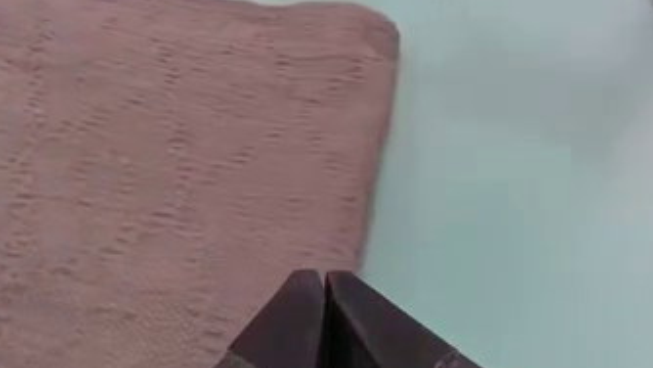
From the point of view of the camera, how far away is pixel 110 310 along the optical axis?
0.21 meters

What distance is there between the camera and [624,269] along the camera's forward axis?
0.906ft

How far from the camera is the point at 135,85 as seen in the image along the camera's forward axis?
303 millimetres

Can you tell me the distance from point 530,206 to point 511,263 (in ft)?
0.13

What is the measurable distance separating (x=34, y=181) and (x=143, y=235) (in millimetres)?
53

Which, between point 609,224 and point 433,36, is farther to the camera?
point 433,36

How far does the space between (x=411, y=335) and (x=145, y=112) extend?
9.23 inches

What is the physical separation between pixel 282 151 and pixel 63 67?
0.393 ft

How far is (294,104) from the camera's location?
31.1 cm

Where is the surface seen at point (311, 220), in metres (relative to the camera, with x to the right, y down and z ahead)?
(-0.007, 0.015, 0.259)

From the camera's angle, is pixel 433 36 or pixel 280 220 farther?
pixel 433 36

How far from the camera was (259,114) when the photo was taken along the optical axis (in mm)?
301

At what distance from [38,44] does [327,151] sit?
6.32 inches

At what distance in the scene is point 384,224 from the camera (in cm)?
27.0

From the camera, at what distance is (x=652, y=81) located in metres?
0.41

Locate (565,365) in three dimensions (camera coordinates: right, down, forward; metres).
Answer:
(0.084, 0.064, 0.232)

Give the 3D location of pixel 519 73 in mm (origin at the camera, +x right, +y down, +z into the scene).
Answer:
(113, -65, 388)

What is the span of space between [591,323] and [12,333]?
0.21m

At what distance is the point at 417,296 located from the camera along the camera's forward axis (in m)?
0.24

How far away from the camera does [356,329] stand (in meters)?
0.08

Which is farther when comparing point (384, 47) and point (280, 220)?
point (384, 47)
